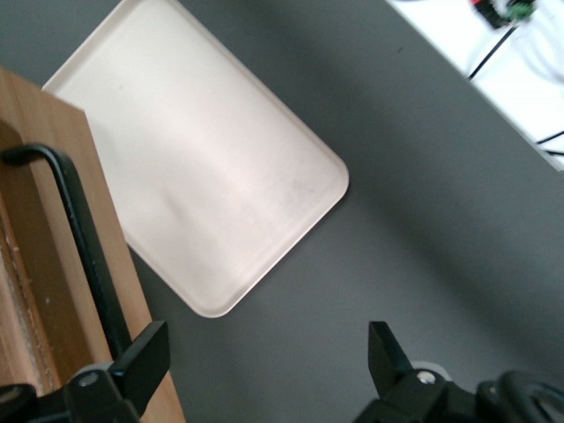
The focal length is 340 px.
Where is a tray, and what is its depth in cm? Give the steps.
Location: (220, 180)
Edges: (78, 48), (285, 253)
Apparent span = √((285 − 78)² + (253 − 48)²) = 291 px
Actual span ≈ 39.2 cm
Distance from the camera = focal length × actual span / apparent span = 340 × 39.2 / 291 = 45.8 cm
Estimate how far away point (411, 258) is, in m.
0.44
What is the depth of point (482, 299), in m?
0.44
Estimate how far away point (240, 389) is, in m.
0.45
